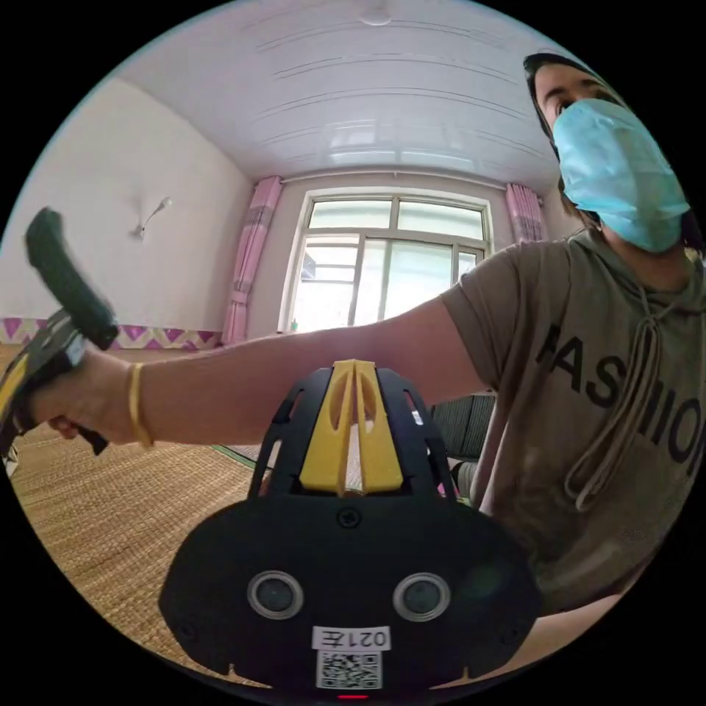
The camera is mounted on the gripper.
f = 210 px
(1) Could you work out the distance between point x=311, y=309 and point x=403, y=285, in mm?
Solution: About 1151 millimeters.
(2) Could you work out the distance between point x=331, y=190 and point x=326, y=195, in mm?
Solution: About 114 millimeters.
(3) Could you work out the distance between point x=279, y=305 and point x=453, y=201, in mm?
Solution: About 2598 millimeters.
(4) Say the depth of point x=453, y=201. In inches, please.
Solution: About 79.3 inches.
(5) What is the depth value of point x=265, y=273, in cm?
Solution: About 242.5 centimeters.
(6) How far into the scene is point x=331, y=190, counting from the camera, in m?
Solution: About 2.214 meters.
